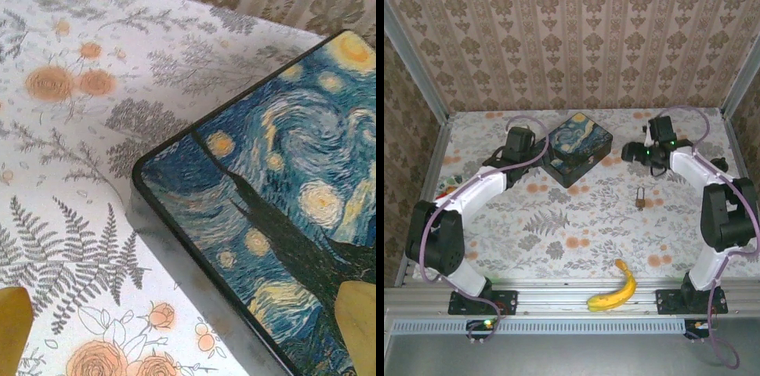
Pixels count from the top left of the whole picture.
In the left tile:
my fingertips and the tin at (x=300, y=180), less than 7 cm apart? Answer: no
